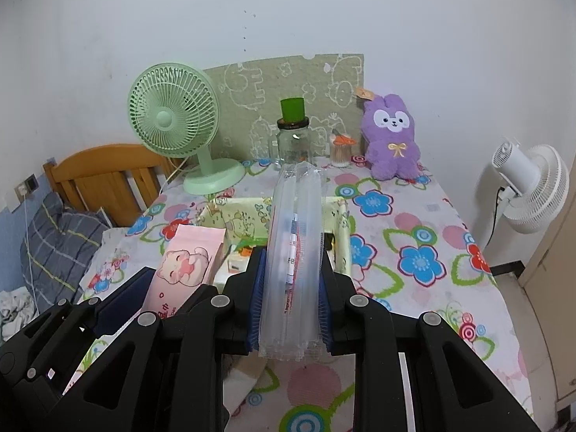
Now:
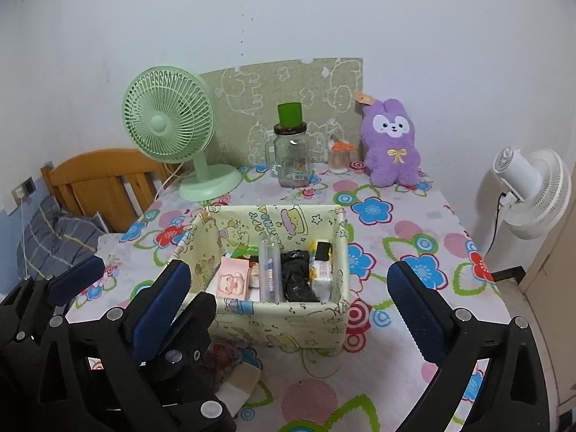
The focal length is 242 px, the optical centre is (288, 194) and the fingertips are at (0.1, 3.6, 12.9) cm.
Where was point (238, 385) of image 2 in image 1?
[246, 371]
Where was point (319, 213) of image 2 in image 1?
[322, 204]
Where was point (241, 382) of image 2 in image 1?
[249, 368]
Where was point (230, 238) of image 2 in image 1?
[236, 230]
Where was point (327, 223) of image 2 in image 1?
[330, 214]
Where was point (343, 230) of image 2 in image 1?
[346, 220]
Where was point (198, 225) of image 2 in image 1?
[206, 217]
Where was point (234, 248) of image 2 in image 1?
[240, 239]
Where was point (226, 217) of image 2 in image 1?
[233, 210]
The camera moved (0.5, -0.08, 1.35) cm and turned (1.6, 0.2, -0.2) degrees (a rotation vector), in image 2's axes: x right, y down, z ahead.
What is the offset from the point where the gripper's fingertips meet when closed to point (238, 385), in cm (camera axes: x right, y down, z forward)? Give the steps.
In image 1: (246, 371)
Lens distortion: too large to triangulate
Depth: about 18.9 cm
Right of the camera: about -5.2 cm
Down from the camera: about 19.8 cm
From the fingertips = (right, down, depth) - fingertips = (-5.2, 19.8, 18.9) - (0.1, 3.6, 12.9) = (-5.3, 16.2, 6.0) cm
Between the fingers? no
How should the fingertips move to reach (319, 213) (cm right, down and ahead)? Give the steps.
In image 1: (322, 204)
Lens distortion: small
Corrected for the turn = (322, 204) rotated by (-1.6, -0.2, 0.2) degrees = (321, 211)
Parallax in x = 321 - 319 = 2 px, too small to triangulate
Depth: about 31.0 cm
Right of the camera = (x - centre x) * depth / focal length = (319 - 288) * 31.0 / 242 = 4.0 cm
Down from the camera = (y - centre y) * depth / focal length = (213 - 194) * 31.0 / 242 = 2.4 cm
From the fingertips = (right, down, depth) - fingertips = (4.0, 2.4, 31.0) - (0.1, 3.6, 12.9) = (3.9, -1.2, 18.1) cm
Between the fingers? no
